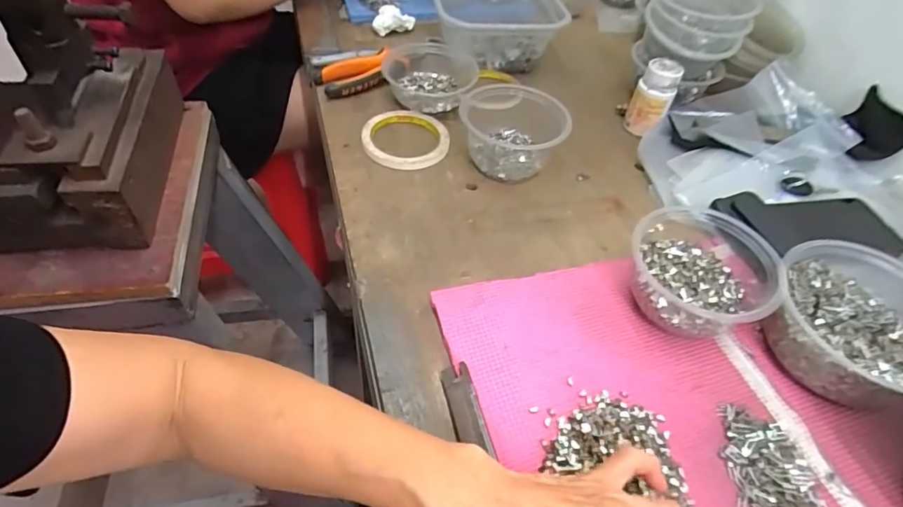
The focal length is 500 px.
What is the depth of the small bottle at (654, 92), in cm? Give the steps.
Edges: (671, 59), (633, 135)
Physical span ≈ 10.2 cm
Apparent span = √((671 − 633)² + (135 − 59)²) = 85 px
Depth = focal length × physical span / apparent span = 500 × 10.2 / 85 = 60.0 cm
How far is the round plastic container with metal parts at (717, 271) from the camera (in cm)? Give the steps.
Edges: (632, 271), (784, 271)
Physical span ≈ 12.7 cm
Apparent span = 784 − 632 = 152 px
Depth = focal length × physical span / apparent span = 500 × 12.7 / 152 = 41.8 cm
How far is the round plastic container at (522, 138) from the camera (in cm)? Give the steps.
Edges: (460, 118), (572, 118)
Physical span ≈ 12.4 cm
Apparent span = 572 − 460 = 112 px
Depth = focal length × physical span / apparent span = 500 × 12.4 / 112 = 55.4 cm
